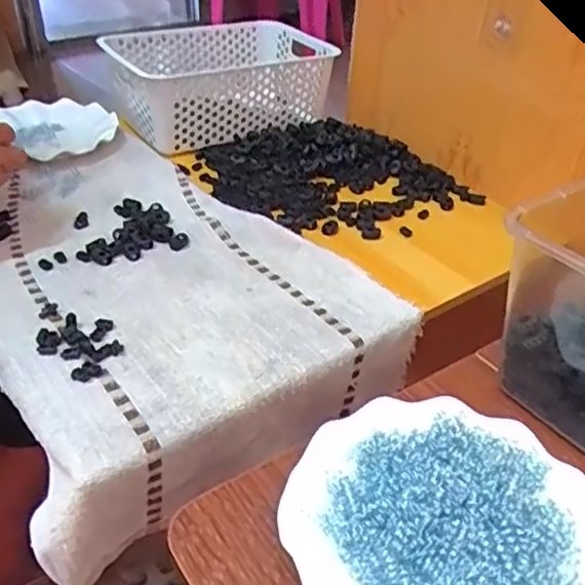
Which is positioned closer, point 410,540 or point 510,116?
point 410,540

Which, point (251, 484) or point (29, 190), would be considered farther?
point (29, 190)

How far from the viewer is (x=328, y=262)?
2.099 feet

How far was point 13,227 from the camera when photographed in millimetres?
656

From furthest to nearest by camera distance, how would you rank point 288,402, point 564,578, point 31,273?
point 31,273, point 288,402, point 564,578

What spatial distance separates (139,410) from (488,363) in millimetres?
281

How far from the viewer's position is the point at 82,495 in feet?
1.40

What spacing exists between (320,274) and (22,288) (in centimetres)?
28.4

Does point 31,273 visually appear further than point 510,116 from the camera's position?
No

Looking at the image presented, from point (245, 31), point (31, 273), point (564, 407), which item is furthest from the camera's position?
point (245, 31)

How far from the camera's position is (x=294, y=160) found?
2.611 ft

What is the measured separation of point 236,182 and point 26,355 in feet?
1.14

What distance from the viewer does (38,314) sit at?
21.84 inches

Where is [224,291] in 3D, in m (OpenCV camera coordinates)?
(-0.066, 0.000, 0.602)

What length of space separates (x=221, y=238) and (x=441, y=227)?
0.863 feet

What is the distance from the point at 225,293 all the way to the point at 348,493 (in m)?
0.27

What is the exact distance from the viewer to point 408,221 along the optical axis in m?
0.73

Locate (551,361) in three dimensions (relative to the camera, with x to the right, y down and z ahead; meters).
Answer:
(0.178, 0.048, 0.426)

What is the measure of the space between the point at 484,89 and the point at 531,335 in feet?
1.35

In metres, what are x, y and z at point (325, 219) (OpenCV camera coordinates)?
(0.038, -0.084, 0.712)

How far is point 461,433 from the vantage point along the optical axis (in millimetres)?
389

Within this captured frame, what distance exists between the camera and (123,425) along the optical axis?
18.30 inches

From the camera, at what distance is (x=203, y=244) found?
659mm
